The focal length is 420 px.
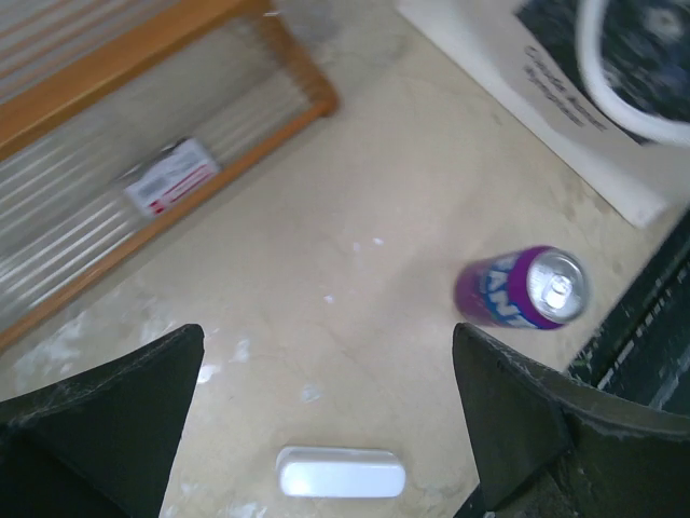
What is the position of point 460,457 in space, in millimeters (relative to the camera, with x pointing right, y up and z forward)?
(105, -184, 395)

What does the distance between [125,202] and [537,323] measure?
34.5 cm

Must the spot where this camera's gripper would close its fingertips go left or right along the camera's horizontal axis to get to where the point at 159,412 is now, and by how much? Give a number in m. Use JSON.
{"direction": "left", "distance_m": 0.043}

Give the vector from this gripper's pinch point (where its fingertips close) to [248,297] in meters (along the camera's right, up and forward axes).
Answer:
(-0.081, -0.005, 0.220)

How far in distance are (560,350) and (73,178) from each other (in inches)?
18.99

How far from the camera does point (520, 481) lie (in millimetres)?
92

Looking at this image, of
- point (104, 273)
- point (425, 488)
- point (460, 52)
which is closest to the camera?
point (104, 273)

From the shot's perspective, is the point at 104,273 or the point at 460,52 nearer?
the point at 104,273

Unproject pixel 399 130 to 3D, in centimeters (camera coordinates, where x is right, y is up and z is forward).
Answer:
(4.9, 13.1, 41.5)

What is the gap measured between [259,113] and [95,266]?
19.1cm

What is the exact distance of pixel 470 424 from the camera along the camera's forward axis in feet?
0.42

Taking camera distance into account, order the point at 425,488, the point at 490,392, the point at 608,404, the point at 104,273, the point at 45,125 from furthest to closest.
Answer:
the point at 425,488, the point at 104,273, the point at 45,125, the point at 490,392, the point at 608,404

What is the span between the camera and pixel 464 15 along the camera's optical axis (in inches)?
15.81

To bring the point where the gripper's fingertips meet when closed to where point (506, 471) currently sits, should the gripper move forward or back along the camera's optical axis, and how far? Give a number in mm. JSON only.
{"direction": "back", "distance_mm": 49}

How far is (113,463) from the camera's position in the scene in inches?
3.56

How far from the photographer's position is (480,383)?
117mm

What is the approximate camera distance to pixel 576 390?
86 millimetres

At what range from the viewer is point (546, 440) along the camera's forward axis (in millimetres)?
80

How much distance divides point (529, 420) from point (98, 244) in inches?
14.19

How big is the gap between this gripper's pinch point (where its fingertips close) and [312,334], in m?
0.23

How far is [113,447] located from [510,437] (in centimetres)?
8.9

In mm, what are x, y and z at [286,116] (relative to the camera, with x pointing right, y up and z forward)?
(-60, 137, 391)

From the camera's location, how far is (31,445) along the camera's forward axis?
0.07 meters

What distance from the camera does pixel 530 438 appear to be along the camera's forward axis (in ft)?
0.28

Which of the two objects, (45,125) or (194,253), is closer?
(45,125)

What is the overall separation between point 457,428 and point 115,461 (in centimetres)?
36.1

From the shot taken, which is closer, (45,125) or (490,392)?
(490,392)
